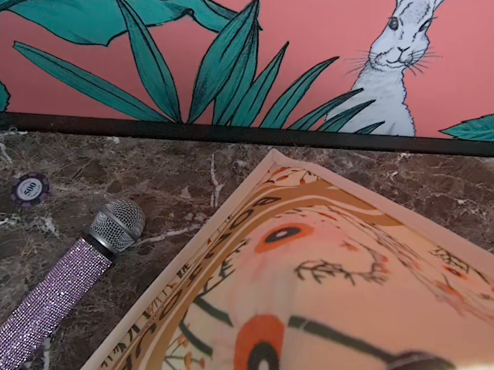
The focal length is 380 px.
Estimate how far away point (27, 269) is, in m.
0.412
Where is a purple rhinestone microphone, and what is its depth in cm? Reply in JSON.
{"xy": [115, 230], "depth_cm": 39.5}
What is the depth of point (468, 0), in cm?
37.6
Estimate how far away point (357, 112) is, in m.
0.517
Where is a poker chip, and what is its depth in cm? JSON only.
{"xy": [29, 192], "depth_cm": 44.6}
